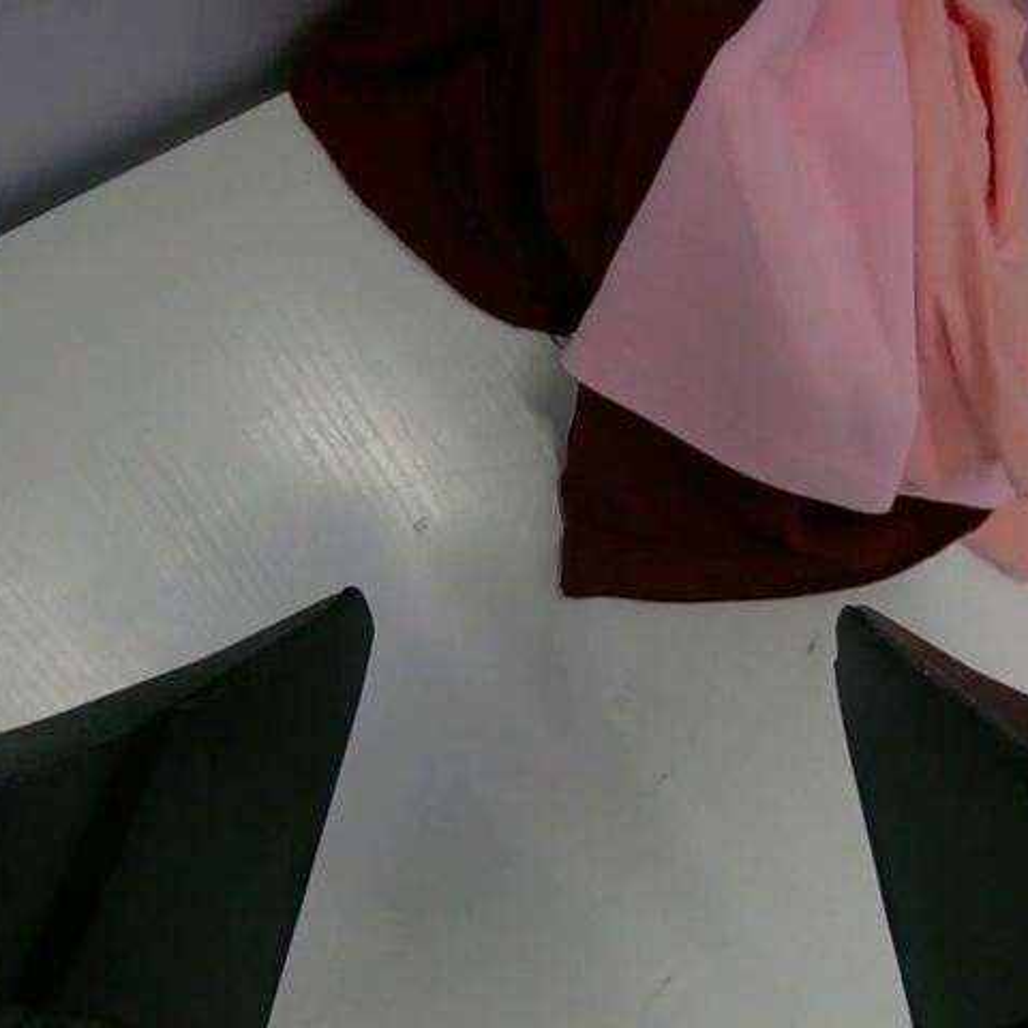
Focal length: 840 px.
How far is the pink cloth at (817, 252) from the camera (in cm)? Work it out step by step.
Actual size ≈ 12.1 cm
Edge pixels: (714, 457), (907, 77)
Size in pixels = √((907 - 714)² + (457 - 77)²) = 426 px
Distance from the camera = focal length × actual size / size in pixels = 840 × 12.1 / 426 = 23.9 cm
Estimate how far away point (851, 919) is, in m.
0.375
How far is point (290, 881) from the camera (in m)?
0.118
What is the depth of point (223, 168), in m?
0.293
